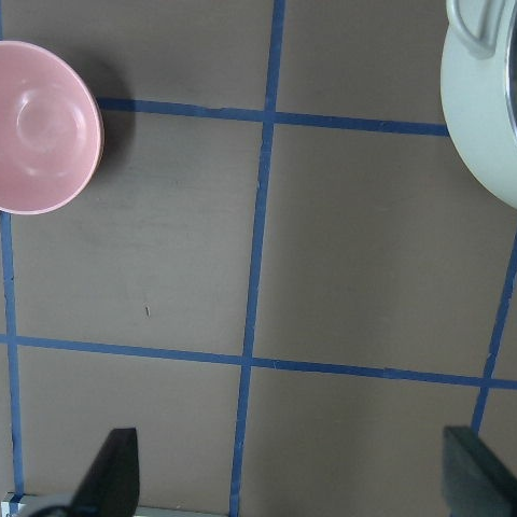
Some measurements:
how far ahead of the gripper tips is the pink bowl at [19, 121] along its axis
11.4 in
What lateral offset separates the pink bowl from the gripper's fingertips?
left by 8.3 in
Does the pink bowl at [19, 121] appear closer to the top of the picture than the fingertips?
yes
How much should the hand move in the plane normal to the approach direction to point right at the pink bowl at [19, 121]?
left by 8.3 in, up by 5.9 in
